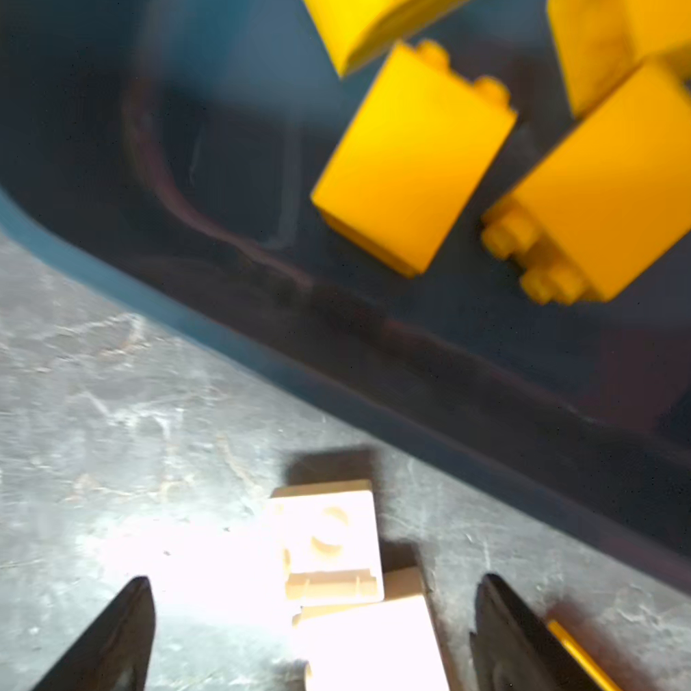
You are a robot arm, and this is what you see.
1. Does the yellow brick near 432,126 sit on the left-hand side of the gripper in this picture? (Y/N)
N
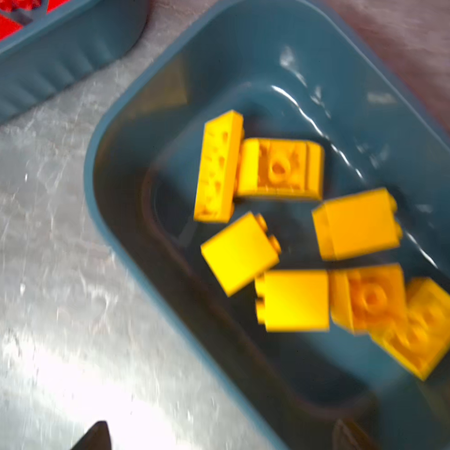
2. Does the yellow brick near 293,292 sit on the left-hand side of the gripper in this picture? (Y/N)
N
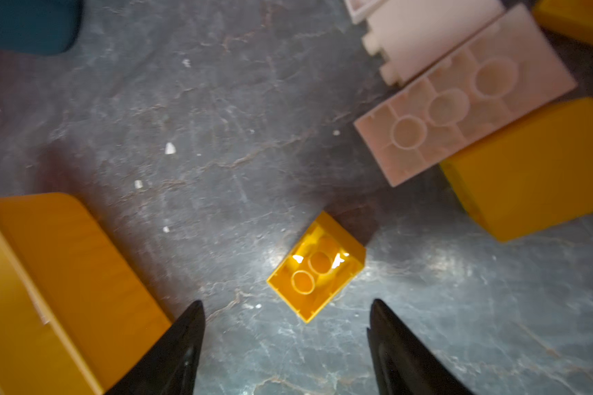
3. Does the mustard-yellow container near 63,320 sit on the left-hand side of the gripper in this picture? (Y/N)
Y
